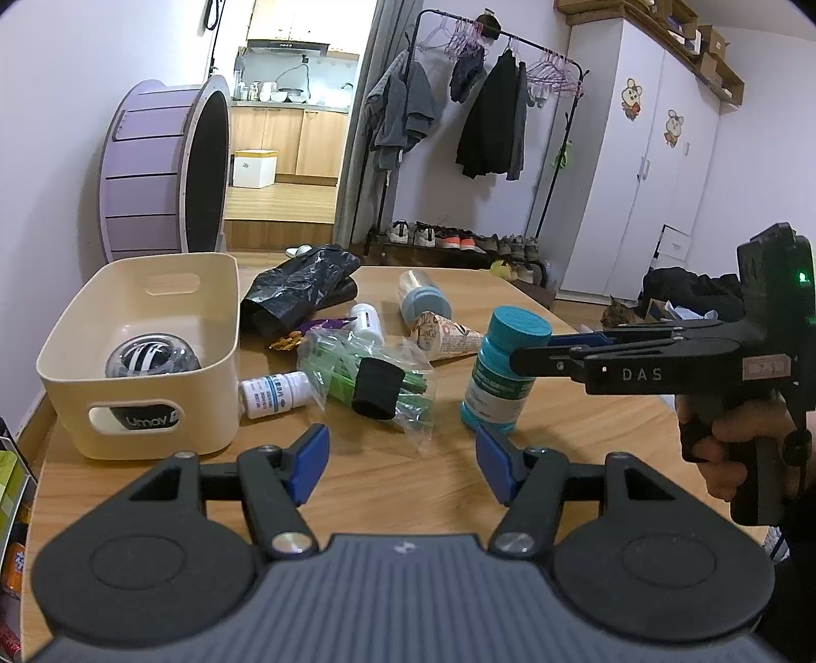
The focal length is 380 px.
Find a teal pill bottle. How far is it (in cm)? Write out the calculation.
Pixel: (497, 394)
Endpoints: (476, 361), (534, 382)
Span in pixels = sqrt((534 - 476)^2 + (382 - 361)^2) = 62 px
Actual span: about 4.2 cm
Distance from the camera = focal length * actual span / span in pixels = 380 * 4.2 / 62 = 25.7 cm
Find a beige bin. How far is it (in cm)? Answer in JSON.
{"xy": [185, 296], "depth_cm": 31.9}
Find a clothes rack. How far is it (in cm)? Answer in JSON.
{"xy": [574, 109], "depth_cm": 173.0}
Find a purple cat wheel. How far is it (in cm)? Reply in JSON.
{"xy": [166, 157], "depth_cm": 77.6}
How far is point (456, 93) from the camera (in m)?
1.621
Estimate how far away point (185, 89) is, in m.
0.804
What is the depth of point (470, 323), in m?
0.439
